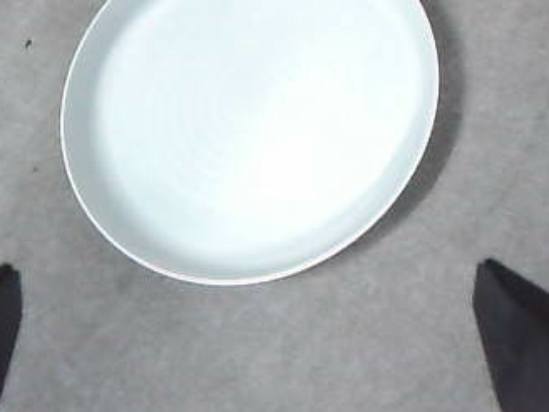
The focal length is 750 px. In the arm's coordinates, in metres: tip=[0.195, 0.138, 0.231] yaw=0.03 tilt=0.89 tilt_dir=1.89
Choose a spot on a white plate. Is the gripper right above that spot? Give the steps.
White plate: pixel (251, 94)
Where the gripper would land: (419, 407)
Error right in the picture ≈ -0.065 m
Error up in the picture ≈ 0.143 m
Picture right, in the arm's axes = (cos(yaw), sin(yaw)) = (cos(0.03), sin(0.03)) = (1.000, 0.030)
Picture up, in the arm's axes = (-sin(yaw), cos(yaw)) = (-0.030, 1.000)
Move = error right × picture right + error up × picture up = -0.065 × (1.000, 0.030) + 0.143 × (-0.030, 1.000) = (-0.069, 0.141) m
Target = tip + move = (0.195, 0.138) + (-0.069, 0.141) = (0.126, 0.279) m
Length of the move = √((-0.069)² + 0.141²) = 0.157 m
Lined up (within 0.02 m)? 0.157 ≥ 0.02, so no
